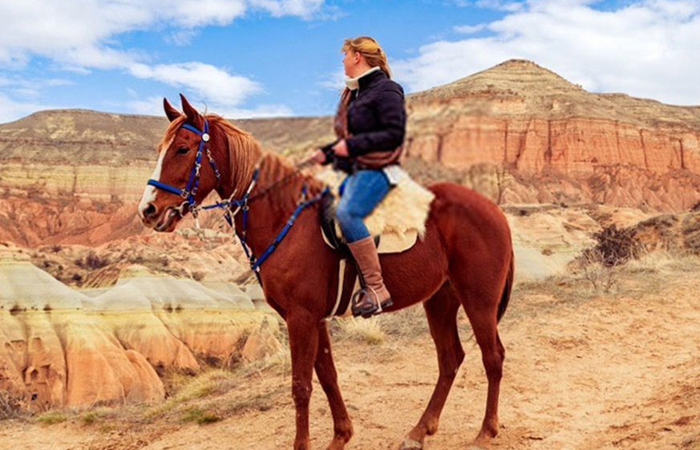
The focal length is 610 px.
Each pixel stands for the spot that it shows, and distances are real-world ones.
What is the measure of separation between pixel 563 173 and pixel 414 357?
75.7m

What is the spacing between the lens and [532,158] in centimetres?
7929

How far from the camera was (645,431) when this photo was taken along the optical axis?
5.54 meters

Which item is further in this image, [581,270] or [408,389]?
[581,270]

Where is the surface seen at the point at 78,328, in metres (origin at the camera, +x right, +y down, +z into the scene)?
(-15.00, 5.70, 34.02)

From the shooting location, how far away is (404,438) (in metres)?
5.83

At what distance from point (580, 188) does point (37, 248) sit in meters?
63.7

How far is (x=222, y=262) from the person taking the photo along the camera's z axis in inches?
2403

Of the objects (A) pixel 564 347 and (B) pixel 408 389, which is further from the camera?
(A) pixel 564 347

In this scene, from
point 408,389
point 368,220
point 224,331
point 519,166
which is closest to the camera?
point 368,220

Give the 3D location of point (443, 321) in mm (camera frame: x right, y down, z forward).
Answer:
(905, 926, 5863)

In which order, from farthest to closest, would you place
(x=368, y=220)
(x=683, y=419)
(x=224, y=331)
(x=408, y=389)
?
(x=224, y=331) > (x=408, y=389) > (x=683, y=419) > (x=368, y=220)

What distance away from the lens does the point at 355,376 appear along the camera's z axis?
8.16 metres

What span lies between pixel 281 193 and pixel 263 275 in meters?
0.66

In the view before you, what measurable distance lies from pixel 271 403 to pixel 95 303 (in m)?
33.6

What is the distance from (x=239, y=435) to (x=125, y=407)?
291 cm

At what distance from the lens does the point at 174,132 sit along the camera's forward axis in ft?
15.4

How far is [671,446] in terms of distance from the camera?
497 centimetres

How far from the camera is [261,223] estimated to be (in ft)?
15.9

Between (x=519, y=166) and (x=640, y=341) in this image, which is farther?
(x=519, y=166)

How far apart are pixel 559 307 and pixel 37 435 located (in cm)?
862

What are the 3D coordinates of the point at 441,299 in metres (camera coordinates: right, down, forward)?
(0.88, 0.72, 5.84)

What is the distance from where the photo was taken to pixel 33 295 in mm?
34268
